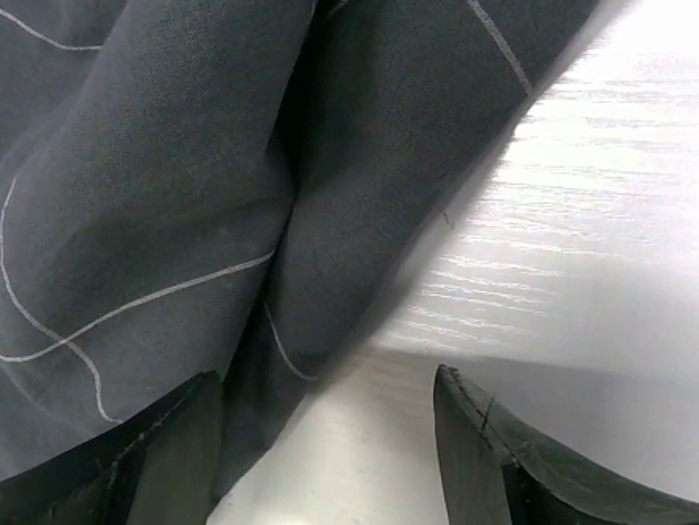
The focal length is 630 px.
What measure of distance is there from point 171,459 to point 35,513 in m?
0.040

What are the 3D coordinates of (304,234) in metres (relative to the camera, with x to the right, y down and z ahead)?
(-0.011, -0.006, 0.151)

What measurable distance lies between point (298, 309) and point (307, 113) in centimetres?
4.8

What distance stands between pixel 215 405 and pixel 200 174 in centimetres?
5.2

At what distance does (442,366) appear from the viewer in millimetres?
147

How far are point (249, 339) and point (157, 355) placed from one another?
0.081 feet

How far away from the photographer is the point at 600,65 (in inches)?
4.83

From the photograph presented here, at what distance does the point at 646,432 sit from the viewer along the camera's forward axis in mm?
128

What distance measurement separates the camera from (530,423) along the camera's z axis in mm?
141

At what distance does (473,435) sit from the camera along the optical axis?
10.4cm

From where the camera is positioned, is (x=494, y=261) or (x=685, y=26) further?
(x=494, y=261)

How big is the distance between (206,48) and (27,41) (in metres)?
0.117

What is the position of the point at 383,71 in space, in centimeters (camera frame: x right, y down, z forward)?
(0.7, -4.2, 14.0)

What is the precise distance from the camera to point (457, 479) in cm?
11.8

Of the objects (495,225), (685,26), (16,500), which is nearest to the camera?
(16,500)

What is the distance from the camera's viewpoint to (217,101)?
0.415ft

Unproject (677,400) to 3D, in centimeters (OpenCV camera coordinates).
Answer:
(6.7, 2.8, 12.4)

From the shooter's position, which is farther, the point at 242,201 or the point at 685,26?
the point at 242,201

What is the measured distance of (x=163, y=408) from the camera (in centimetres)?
11.5

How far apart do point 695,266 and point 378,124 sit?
0.235 feet

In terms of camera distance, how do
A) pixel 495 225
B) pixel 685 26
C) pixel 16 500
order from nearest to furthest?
pixel 16 500 → pixel 685 26 → pixel 495 225

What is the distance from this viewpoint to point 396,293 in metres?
0.155

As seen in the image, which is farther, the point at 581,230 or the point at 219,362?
the point at 219,362
